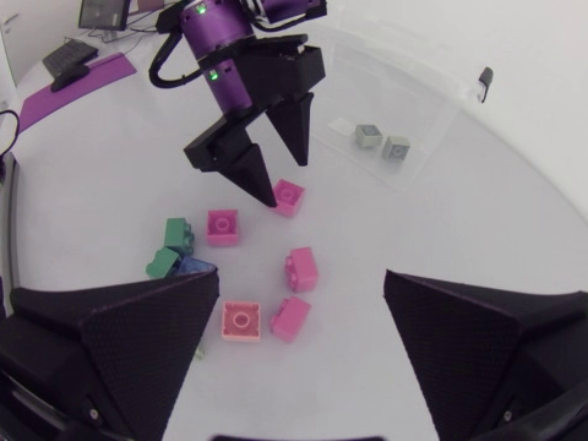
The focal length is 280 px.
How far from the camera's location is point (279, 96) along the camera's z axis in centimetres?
20.5

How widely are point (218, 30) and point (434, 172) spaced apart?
1.170 ft

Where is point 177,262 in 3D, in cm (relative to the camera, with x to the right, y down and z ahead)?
(-10.8, 4.0, 24.1)

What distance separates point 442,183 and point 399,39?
9.26 inches

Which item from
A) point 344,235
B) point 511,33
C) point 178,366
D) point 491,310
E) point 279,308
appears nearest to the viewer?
point 491,310

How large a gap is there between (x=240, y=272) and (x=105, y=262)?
0.503 feet

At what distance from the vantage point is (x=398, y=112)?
28.2 cm

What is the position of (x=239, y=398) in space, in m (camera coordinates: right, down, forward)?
(-0.047, 0.149, 0.196)

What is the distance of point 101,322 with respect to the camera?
0.139ft

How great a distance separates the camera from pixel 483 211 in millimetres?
350

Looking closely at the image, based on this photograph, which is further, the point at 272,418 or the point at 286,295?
the point at 286,295

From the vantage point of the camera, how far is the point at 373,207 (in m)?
0.331

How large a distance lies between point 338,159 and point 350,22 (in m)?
0.249

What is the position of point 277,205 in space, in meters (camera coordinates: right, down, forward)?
(-0.016, -0.015, 0.271)

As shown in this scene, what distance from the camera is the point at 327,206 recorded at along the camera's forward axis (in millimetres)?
325

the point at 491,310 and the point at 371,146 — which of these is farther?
the point at 371,146

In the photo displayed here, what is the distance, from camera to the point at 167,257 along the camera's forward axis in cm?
23.3

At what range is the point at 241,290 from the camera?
25.6 centimetres

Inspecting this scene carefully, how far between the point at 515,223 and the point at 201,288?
1.503 ft

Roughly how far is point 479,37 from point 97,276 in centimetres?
79.3

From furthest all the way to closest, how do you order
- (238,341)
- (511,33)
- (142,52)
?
(142,52), (511,33), (238,341)

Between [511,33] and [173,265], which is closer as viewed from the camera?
[173,265]

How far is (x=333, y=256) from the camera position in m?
0.287
